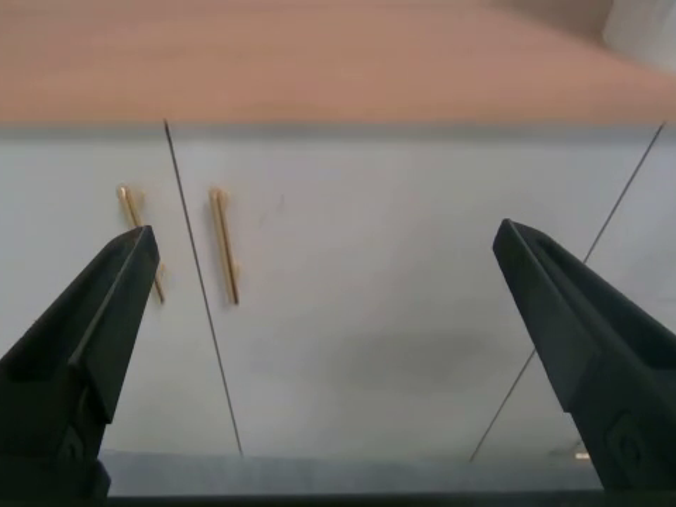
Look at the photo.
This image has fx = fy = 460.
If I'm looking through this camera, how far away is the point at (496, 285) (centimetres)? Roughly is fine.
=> It's about 52 centimetres away.
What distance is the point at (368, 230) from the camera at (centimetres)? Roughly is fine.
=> Close to 46 centimetres.
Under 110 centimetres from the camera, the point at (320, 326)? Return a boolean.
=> true
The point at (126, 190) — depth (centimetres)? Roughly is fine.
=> 40 centimetres or so.
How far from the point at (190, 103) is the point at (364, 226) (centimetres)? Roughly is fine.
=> Best guess: 20 centimetres.
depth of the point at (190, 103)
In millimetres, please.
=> It's 350 millimetres away.
